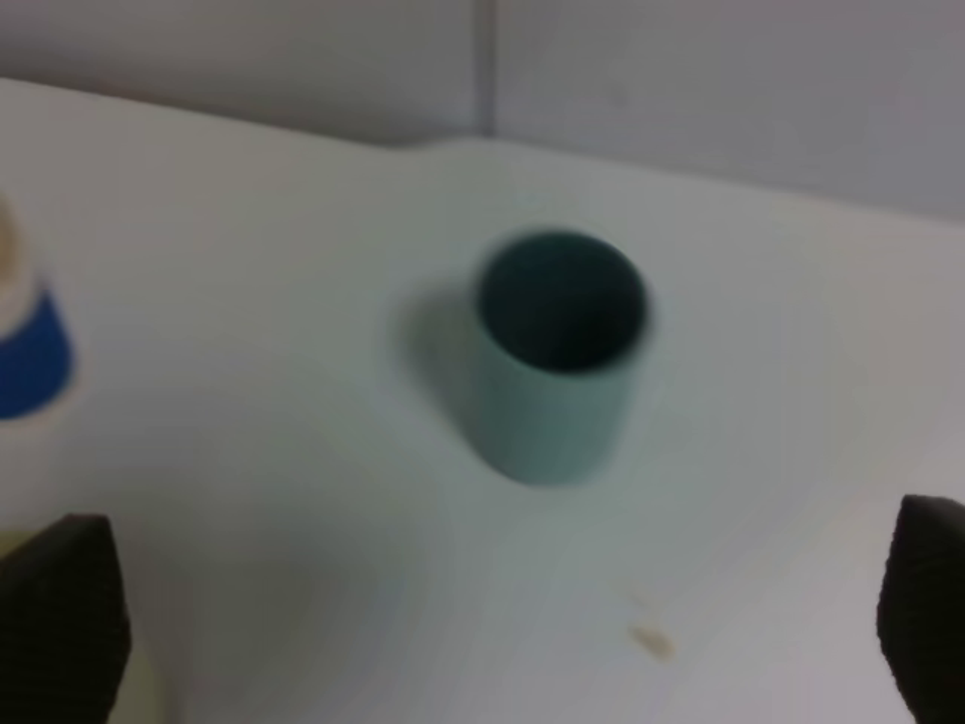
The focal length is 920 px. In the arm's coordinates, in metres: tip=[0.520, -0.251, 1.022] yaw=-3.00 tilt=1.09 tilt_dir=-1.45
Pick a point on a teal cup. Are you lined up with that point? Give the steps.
Teal cup: at (561, 300)
Spot straight below the gripper: below the image
Gap right in the image: about 0.044 m
Gap up in the image: about 0.210 m
Image right, in the arm's axes = (cos(yaw), sin(yaw)) = (cos(-3.00), sin(-3.00)) = (-0.990, -0.141)
Image up, in the arm's axes = (-sin(yaw), cos(yaw)) = (0.141, -0.990)
Move = gap right * image right + gap up * image up = 0.044 * (-0.990, -0.141) + 0.210 * (0.141, -0.990) = (-0.014, -0.214) m
New position = tip + move = (0.520, -0.251) + (-0.014, -0.214) = (0.506, -0.465) m
Length of the move = sqrt((-0.014)^2 + (-0.214)^2) = 0.214 m
Lined up (within 0.02 m)? 0.214 >= 0.02, so no
